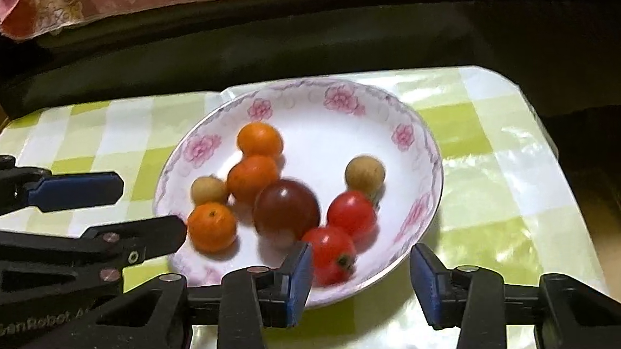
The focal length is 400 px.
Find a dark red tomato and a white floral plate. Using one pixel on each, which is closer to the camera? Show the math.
Dark red tomato: pixel (286, 208), depth ≈ 20.9 cm
White floral plate: pixel (417, 152), depth ≈ 24.8 cm
Compare the depths: 20.9 < 24.8
Closer to the camera: dark red tomato
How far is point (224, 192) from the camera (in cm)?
24.0
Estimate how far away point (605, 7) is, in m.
0.348
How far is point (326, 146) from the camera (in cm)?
28.2
